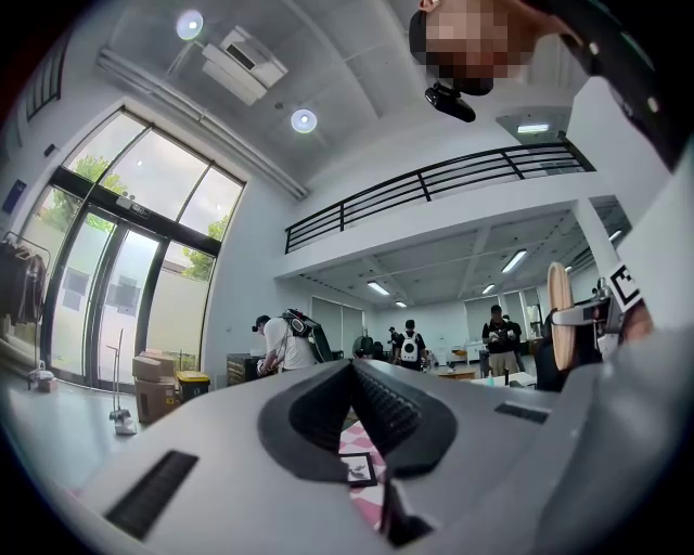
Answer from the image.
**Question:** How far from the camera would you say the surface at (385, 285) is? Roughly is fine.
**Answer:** The distance between the lens and the surface at (385, 285) is 448 cm.

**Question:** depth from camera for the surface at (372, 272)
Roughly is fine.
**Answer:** The depth of the surface at (372, 272) is 385 cm.

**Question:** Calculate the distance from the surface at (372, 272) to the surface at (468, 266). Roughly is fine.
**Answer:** The segment joining the surface at (372, 272) and the surface at (468, 266) has a length of 230 cm.

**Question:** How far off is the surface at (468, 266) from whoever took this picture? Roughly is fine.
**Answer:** The surface at (468, 266) has a depth from the camera of 329 cm.

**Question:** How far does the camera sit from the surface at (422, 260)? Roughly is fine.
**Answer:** The range from the camera to the surface at (422, 260) is 330 cm.

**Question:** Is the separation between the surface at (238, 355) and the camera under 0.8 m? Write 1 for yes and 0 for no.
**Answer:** 0

